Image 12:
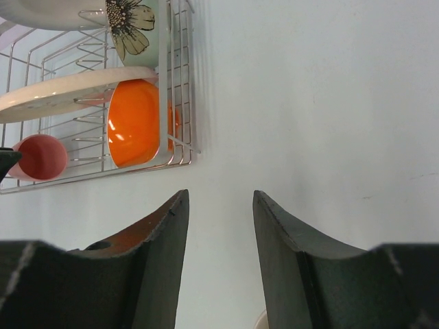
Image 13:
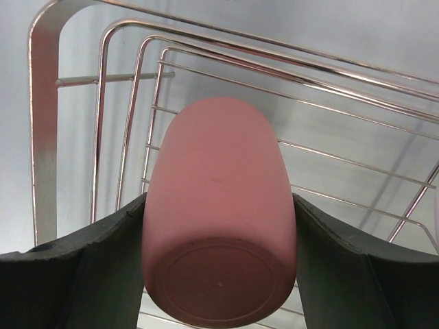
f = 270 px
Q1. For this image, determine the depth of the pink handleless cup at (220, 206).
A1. 8.8 cm

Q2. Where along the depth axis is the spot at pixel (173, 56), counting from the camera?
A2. 19.2 cm

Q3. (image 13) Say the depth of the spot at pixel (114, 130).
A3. 22.1 cm

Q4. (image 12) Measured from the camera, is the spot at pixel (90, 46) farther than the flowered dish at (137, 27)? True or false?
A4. true

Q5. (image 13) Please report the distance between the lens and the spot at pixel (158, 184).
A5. 10.4 cm

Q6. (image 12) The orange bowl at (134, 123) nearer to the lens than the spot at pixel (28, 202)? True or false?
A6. true

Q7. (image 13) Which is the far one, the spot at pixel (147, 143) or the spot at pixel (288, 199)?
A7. the spot at pixel (147, 143)

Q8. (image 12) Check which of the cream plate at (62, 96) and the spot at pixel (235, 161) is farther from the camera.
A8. the spot at pixel (235, 161)

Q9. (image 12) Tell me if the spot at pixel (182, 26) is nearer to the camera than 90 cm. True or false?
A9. true

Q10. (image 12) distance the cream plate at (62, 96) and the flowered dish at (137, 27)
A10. 11.8 cm

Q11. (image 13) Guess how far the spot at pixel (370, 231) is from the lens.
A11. 22.9 cm

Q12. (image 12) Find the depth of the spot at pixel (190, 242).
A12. 35.9 cm

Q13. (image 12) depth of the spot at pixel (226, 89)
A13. 36.4 cm

